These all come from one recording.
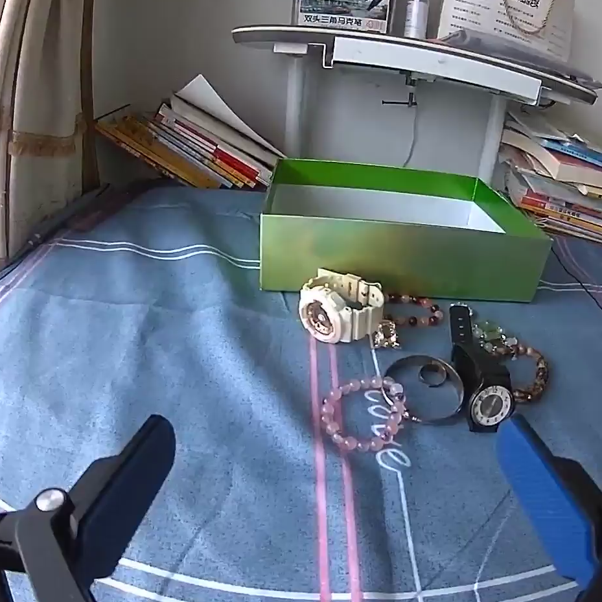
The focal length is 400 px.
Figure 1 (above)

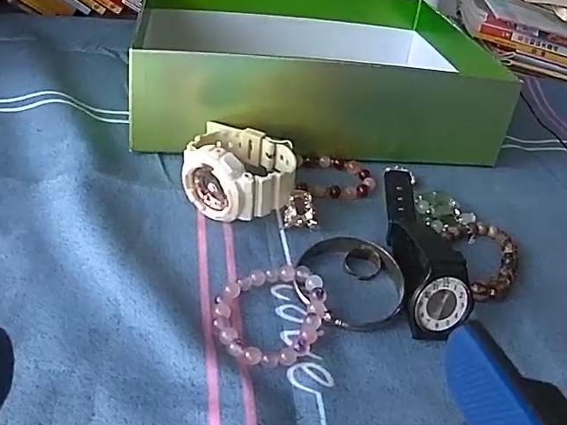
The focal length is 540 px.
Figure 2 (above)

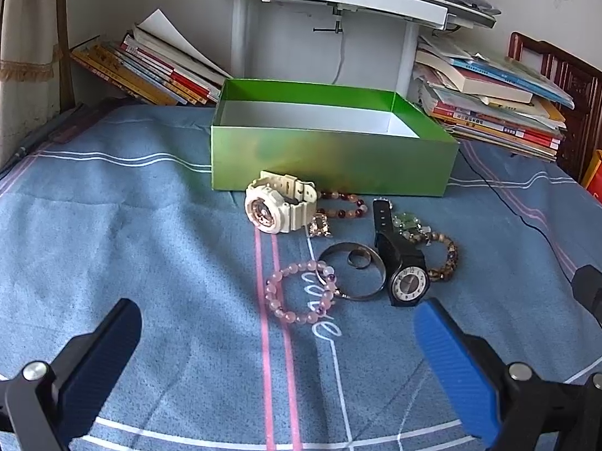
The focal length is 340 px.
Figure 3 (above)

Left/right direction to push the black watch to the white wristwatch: left.
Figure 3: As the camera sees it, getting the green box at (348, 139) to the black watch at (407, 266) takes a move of 0.9 in to the right, 4.3 in down and 3.8 in back.
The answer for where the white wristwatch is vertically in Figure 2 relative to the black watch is up.
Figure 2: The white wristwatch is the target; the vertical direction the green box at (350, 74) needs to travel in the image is down.
